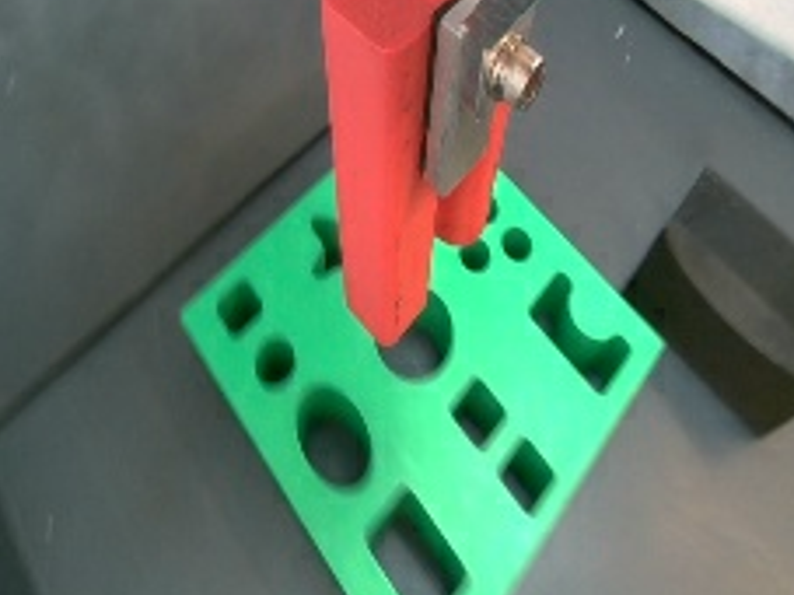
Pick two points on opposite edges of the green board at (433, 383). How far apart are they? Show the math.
Real size ≈ 23.0 cm
Endpoints: (297, 509), (578, 252)
Apparent size = √((578 − 297)² + (509 − 252)²) = 381 px
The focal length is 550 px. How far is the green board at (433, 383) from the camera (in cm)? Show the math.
Depth = focal length × real size ÷ apparent size = 550 × 23.0 ÷ 381 = 33.2 cm
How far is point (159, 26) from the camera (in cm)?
40.4
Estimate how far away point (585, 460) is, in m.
0.330
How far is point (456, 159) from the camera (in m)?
0.138
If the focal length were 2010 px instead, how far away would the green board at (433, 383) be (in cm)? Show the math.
Depth = focal length × real size ÷ apparent size = 2010 × 23.0 ÷ 381 = 121.3 cm
